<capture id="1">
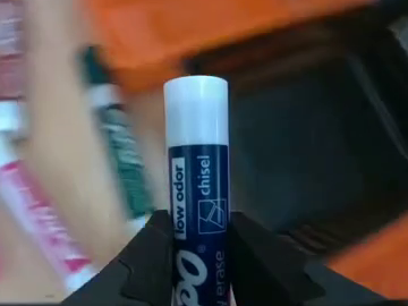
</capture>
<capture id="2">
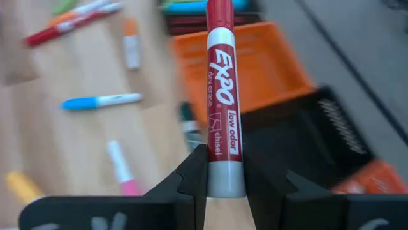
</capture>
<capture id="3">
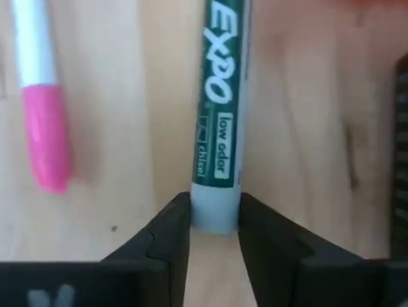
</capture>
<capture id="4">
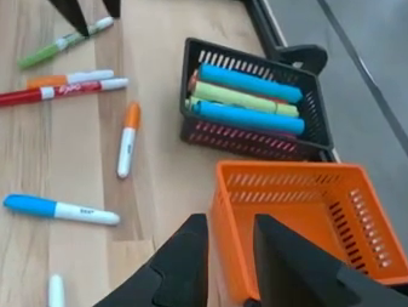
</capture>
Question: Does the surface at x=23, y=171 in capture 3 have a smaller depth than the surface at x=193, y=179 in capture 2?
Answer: no

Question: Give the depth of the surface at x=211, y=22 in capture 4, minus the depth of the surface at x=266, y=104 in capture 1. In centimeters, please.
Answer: 29.9 cm

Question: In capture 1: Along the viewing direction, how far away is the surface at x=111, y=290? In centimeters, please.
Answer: 6.0 cm

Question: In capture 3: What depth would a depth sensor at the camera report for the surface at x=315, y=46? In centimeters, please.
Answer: 10.7 cm

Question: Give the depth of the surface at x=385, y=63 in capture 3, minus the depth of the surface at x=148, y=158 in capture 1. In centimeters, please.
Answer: -10.2 cm

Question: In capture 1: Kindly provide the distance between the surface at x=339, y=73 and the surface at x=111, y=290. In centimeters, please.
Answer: 23.8 cm

